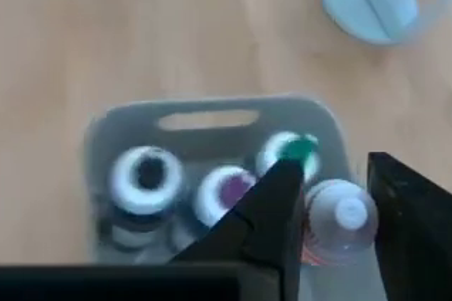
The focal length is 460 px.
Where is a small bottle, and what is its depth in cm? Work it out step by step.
Position in the image: (340, 219)
Edges: (338, 264), (342, 180)
Span in the image = √((342 - 338)² + (264 - 180)²) = 84 px
Real span ≈ 1.7 cm
Distance = focal length × real span / span in the image = 460 × 1.7 / 84 = 9.3 cm
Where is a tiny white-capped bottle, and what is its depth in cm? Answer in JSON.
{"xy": [290, 145], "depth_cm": 24.6}
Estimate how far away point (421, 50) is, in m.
0.449
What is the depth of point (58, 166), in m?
0.282
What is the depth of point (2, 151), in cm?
27.5
